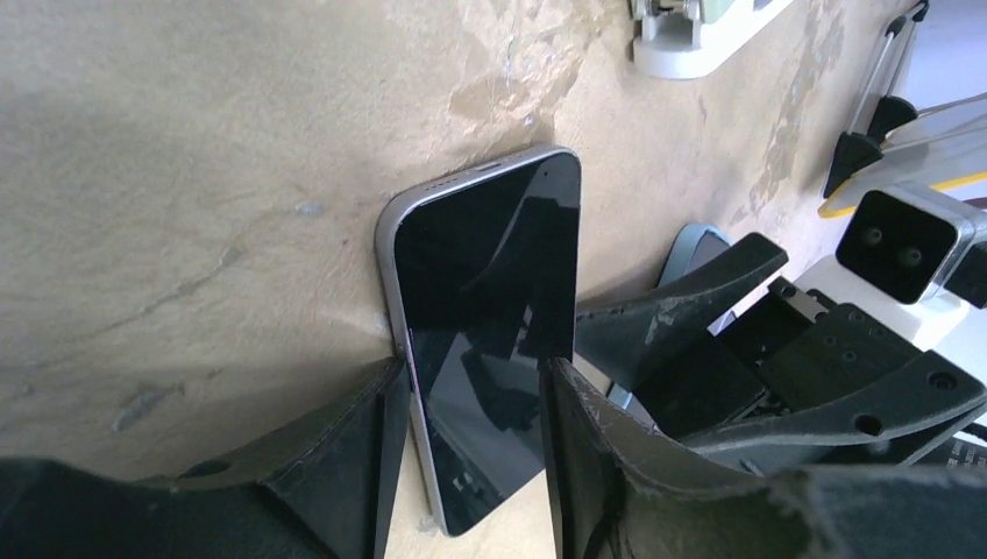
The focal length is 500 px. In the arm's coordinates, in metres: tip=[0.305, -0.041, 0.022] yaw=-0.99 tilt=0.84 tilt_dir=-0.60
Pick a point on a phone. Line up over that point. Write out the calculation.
Phone: at (489, 268)
Where the gripper would land: (456, 356)
Offset right in the image ~ 0.013 m
Offset up in the image ~ 0.026 m
Image right, in the arm's axes = (cos(yaw), sin(yaw)) = (cos(-0.99), sin(-0.99)) = (0.549, -0.836)
Image up, in the arm's axes = (-sin(yaw), cos(yaw)) = (0.836, 0.549)
Move = offset right * image right + offset up * image up = 0.013 * (0.549, -0.836) + 0.026 * (0.836, 0.549) = (0.029, 0.003) m
New position = tip + move = (0.305, -0.041) + (0.029, 0.003) = (0.334, -0.038) m
Distance to move = sqrt(0.029**2 + 0.003**2) = 0.029 m
Already lined up (within 0.02 m)? 0.029 >= 0.02, so no
